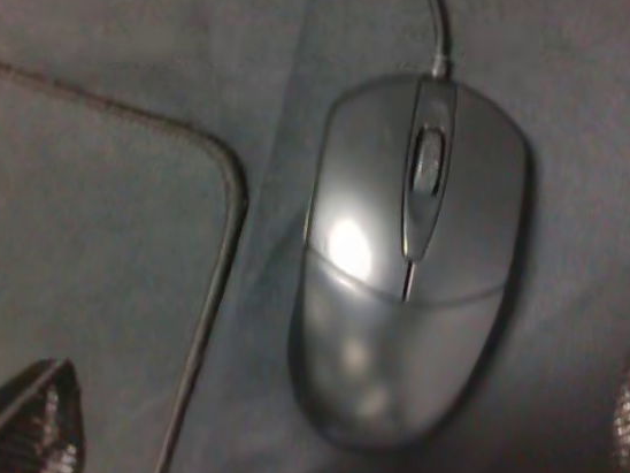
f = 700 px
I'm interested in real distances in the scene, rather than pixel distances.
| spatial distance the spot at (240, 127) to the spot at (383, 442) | 4 in |
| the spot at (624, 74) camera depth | 8 in |
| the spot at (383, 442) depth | 9 in |
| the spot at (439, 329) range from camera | 8 in |
